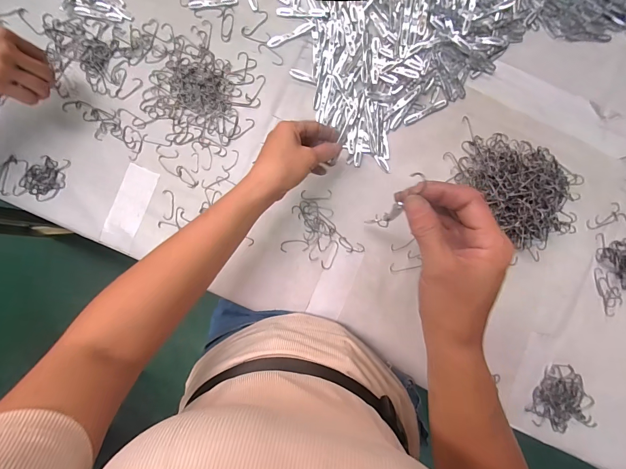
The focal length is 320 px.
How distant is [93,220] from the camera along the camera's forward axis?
45.1cm

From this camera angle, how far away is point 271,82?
1.493 feet

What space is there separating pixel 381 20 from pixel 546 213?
0.338m

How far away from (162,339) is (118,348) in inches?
1.68

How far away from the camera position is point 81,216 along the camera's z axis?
450mm

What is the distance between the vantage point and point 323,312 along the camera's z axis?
44.4 cm

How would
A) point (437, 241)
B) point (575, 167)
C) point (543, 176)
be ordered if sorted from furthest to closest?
point (575, 167)
point (543, 176)
point (437, 241)

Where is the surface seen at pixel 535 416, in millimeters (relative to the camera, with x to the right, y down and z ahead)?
(312, 256, 450)

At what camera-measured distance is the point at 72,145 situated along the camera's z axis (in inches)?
17.75

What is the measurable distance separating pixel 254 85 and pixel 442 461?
48.1 centimetres

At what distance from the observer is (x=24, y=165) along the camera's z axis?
453 mm

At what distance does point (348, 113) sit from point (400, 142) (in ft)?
0.276

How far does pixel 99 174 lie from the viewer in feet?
1.489

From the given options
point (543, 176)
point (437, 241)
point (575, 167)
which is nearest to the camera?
point (437, 241)

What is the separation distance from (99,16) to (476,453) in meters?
0.670

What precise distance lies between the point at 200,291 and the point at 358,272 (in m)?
0.222

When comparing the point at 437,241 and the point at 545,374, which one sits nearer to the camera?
the point at 437,241

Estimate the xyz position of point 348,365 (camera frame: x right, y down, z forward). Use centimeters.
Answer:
(3.8, 13.9, 33.8)

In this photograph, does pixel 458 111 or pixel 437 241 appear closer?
pixel 437 241

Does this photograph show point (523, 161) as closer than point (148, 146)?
Yes

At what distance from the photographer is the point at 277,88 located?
17.89 inches

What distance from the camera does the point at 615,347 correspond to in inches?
17.69

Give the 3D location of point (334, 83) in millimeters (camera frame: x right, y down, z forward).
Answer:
(30, -212, 449)
